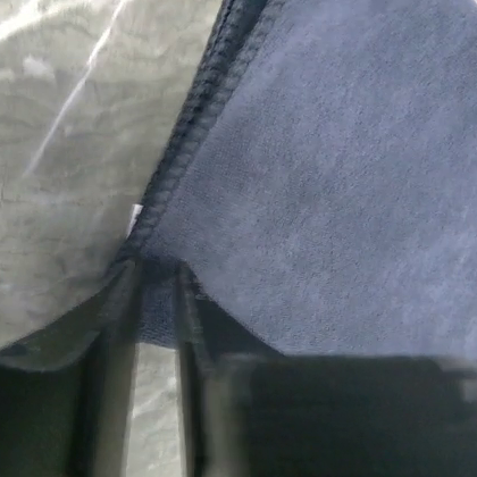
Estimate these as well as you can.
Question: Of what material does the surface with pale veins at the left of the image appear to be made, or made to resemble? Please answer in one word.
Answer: Marble

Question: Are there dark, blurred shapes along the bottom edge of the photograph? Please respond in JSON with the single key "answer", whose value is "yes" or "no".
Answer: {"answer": "yes"}

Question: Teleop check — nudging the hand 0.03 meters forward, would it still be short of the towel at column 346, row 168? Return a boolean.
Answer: true

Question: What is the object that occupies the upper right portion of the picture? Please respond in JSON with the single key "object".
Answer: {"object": "cloth"}

